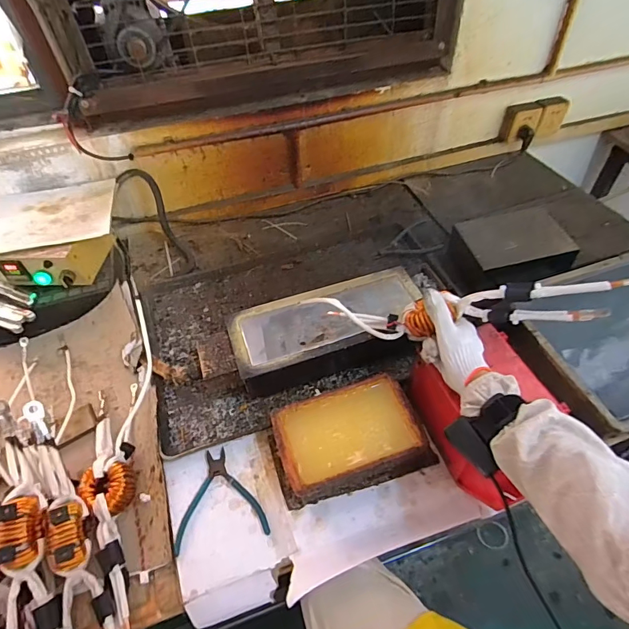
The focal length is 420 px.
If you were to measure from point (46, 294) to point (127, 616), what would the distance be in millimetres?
628

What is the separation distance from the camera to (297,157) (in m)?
1.05

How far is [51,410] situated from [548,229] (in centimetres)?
101.3

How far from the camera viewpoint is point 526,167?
1258 millimetres

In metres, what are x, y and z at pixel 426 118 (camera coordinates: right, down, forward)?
(0.299, -0.523, 1.112)

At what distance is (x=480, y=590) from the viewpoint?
3.939ft

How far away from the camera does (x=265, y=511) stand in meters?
0.59

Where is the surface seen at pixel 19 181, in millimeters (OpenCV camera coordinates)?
(-632, -284, 910)

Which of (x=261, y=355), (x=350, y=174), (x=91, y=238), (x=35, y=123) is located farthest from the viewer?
(x=350, y=174)

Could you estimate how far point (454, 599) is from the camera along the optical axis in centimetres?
119.3

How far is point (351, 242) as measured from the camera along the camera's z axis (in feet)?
3.19

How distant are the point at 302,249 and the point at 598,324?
0.92 metres

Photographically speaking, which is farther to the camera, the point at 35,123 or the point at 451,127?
the point at 451,127

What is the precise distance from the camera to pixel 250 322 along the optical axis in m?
0.72

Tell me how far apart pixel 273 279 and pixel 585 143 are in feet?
3.97

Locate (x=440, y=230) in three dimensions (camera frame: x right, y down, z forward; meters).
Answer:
(0.310, -0.207, 1.023)

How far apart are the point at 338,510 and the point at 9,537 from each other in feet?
1.35

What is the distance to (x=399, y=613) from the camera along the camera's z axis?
0.54 meters

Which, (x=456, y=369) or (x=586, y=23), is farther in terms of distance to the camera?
(x=586, y=23)

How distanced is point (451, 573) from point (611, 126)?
1501 mm

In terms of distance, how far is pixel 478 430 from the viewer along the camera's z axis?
48.2 cm

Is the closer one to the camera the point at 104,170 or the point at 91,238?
the point at 91,238

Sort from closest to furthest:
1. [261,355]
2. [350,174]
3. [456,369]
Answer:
[456,369], [261,355], [350,174]
